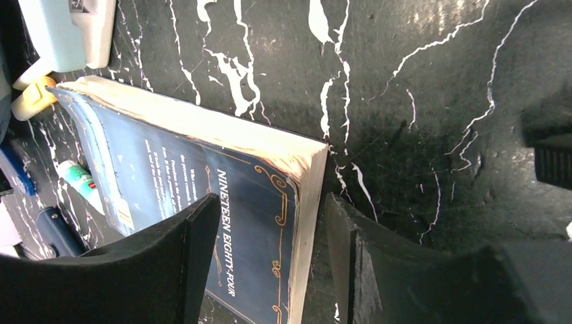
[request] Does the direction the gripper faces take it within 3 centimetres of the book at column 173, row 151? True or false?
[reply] False
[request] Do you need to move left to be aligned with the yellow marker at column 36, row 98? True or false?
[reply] True
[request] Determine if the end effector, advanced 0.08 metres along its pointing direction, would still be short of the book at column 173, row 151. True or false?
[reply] False
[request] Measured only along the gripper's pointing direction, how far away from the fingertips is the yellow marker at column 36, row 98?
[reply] About 0.148 metres
